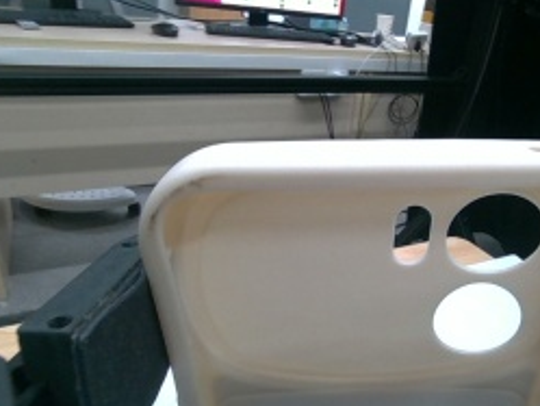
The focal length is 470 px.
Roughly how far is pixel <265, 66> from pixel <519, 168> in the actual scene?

Roughly 1459mm.

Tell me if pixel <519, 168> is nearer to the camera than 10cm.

yes

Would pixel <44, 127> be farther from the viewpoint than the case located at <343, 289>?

yes

